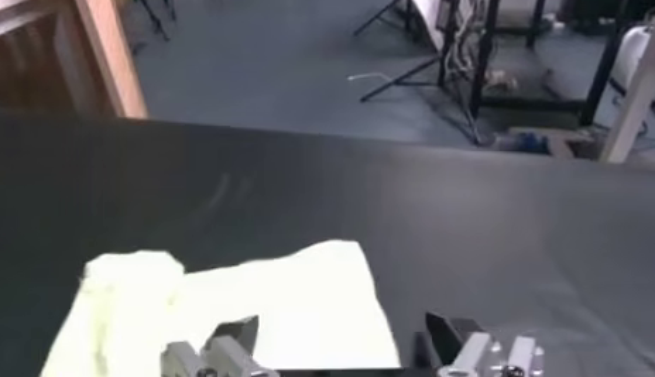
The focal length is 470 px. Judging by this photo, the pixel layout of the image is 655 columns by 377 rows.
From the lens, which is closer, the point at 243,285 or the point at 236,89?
the point at 243,285

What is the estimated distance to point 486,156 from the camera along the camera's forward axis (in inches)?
14.00

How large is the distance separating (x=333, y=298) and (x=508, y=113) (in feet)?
6.945

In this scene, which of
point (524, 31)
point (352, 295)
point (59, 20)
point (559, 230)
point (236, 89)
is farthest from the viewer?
point (524, 31)

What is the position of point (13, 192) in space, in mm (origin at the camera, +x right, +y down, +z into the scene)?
(-221, 3, 321)

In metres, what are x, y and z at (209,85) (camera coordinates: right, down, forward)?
(-0.631, -0.548, 2.511)

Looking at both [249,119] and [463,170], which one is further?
[249,119]

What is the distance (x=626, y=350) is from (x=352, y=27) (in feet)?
10.668

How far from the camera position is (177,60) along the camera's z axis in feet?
9.233

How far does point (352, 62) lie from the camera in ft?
8.978

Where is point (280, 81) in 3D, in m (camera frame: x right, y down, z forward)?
(-0.255, -0.573, 2.531)

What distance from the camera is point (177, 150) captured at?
365 millimetres

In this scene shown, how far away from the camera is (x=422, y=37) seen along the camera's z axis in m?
3.056

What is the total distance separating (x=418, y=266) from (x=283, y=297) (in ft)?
0.257

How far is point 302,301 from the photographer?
0.243 m

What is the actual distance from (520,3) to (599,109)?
1.478 metres

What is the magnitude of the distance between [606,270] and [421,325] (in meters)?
0.116

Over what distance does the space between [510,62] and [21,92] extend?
238.7 cm

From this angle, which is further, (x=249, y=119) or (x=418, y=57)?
(x=418, y=57)

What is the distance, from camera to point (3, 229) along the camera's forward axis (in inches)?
11.43

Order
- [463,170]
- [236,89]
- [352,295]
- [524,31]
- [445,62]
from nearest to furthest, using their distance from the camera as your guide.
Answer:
[352,295] → [463,170] → [445,62] → [236,89] → [524,31]

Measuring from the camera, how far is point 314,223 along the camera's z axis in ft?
0.959

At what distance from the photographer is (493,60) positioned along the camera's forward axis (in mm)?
2715
